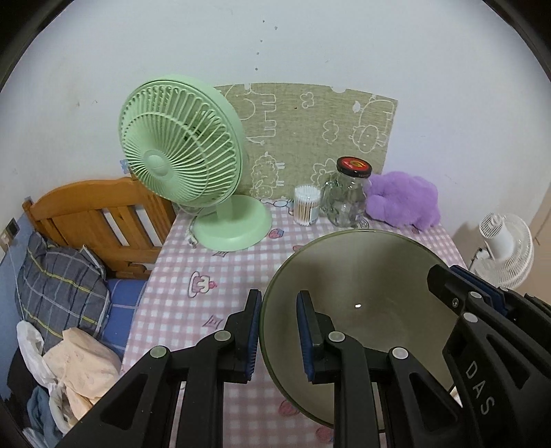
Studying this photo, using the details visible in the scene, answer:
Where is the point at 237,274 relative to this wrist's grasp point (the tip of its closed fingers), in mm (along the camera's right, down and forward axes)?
(-71, 25, 236)

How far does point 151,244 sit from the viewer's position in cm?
63.7

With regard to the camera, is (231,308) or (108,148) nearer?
(231,308)

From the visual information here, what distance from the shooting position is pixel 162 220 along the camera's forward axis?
0.521 metres

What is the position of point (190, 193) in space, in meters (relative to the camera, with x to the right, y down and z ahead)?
(-0.120, -0.065, 0.270)

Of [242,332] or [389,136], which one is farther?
[389,136]

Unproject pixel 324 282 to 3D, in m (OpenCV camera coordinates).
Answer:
(0.032, 0.029, 0.142)

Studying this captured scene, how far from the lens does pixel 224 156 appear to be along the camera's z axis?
0.760 ft

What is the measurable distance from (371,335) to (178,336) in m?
0.276

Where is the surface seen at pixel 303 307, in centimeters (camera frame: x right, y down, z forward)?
(1.2, 3.2, 9.8)

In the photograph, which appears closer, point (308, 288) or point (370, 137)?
point (308, 288)

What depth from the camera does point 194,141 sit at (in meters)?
0.201

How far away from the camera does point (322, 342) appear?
0.073 metres

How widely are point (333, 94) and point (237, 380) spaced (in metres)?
0.458

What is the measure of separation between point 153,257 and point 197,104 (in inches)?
25.23

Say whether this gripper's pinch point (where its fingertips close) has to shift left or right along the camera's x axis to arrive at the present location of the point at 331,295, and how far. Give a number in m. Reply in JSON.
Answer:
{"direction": "right", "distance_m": 0.038}

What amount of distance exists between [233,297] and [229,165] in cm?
20.6

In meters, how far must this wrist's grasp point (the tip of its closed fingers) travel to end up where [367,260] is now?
0.068

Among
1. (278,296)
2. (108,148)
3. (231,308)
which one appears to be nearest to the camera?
(278,296)

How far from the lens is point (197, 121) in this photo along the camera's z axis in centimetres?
18.9

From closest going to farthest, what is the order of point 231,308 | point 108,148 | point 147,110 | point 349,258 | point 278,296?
point 278,296 < point 349,258 < point 147,110 < point 231,308 < point 108,148

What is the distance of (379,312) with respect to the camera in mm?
140

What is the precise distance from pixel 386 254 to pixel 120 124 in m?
0.353

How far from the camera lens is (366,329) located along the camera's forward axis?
14.3 centimetres

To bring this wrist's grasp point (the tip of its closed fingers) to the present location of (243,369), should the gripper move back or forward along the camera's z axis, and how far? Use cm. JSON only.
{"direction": "back", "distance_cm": 6.5}

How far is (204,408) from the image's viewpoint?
0.042m

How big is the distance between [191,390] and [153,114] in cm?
25.8
